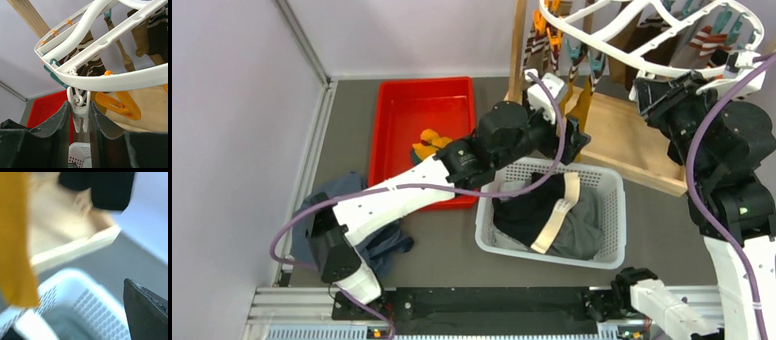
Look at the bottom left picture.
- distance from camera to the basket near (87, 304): 0.447 meters
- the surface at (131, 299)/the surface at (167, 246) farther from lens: the surface at (167, 246)
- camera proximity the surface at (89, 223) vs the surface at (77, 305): the surface at (77, 305)
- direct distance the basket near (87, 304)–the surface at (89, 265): 0.143 meters
